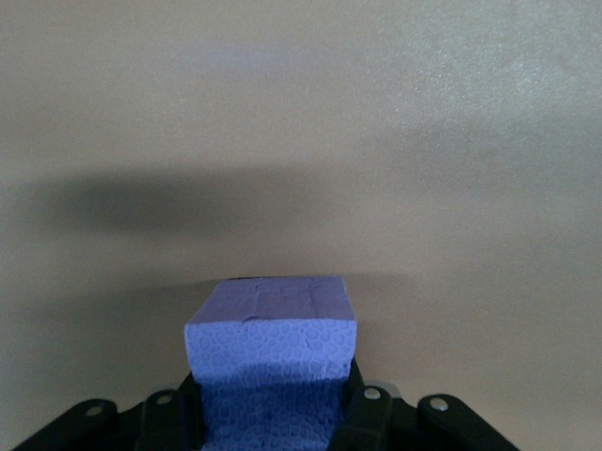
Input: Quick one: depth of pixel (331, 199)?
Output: Approximately 16.6 cm.
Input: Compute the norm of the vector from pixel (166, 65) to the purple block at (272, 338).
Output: Approximately 12.2 cm.
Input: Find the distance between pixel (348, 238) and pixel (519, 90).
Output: Approximately 9.4 cm.
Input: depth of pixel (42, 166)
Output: Approximately 17.0 cm.
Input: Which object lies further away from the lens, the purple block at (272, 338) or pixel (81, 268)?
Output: Pixel (81, 268).
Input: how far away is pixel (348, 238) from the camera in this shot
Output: Approximately 16.9 cm.
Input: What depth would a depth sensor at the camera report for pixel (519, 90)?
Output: Approximately 14.9 cm.
